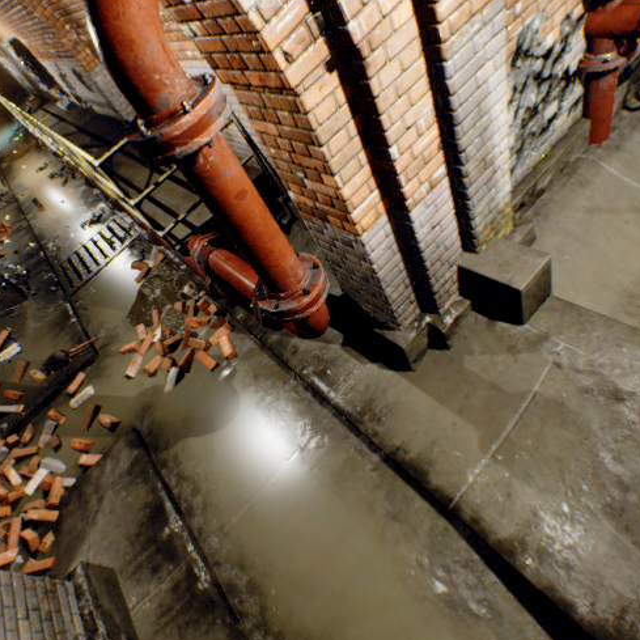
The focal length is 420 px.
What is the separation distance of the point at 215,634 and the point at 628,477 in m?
2.96

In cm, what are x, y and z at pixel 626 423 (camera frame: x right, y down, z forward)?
(185, 62, 274)

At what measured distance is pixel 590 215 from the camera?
11.5 feet

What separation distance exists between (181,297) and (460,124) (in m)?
4.41

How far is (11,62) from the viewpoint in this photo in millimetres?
14880

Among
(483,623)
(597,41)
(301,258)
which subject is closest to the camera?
(301,258)

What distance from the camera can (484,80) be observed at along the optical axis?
2.31 meters

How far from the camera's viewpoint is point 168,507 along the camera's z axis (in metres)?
3.84

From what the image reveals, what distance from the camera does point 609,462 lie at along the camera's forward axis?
275 centimetres

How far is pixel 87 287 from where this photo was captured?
701 cm

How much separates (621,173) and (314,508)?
147 inches

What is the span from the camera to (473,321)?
135 inches

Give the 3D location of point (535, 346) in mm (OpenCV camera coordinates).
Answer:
(1513, 176, 3106)

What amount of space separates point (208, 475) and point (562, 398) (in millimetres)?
3046

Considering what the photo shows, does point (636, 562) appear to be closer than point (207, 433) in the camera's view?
Yes

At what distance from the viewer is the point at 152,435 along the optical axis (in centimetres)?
456

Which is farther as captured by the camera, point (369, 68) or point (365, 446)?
point (365, 446)

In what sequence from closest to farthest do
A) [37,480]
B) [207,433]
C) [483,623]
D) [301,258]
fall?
[301,258] → [483,623] → [207,433] → [37,480]

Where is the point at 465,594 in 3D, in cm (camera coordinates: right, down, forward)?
(94, 180, 292)

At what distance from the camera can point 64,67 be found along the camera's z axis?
8534 mm

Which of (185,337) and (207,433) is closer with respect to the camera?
(207,433)

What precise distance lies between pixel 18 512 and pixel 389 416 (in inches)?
173

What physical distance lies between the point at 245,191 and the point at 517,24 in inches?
86.0
